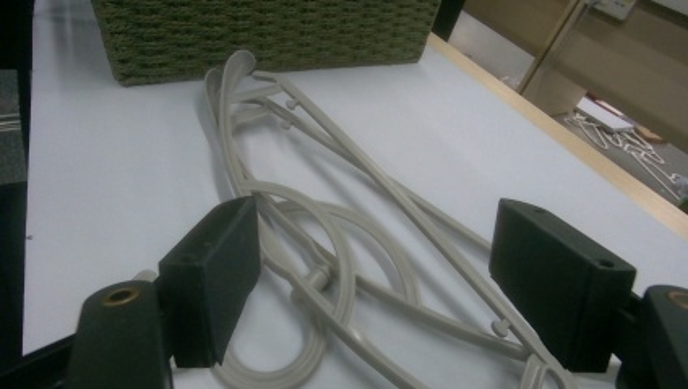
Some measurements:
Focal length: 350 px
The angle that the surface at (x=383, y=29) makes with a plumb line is 1 deg.
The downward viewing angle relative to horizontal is 44 deg.
